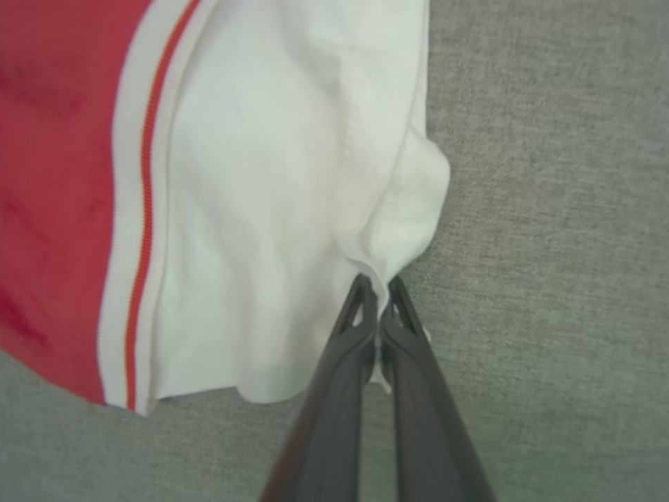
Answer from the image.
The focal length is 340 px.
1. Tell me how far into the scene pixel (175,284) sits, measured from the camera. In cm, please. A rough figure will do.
11 cm
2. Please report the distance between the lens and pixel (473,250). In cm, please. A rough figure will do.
10 cm
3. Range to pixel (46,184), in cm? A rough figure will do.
12 cm
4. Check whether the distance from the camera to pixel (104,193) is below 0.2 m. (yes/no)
yes
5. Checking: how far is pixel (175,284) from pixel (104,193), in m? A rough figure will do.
0.04 m
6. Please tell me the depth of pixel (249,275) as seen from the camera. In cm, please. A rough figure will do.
10 cm
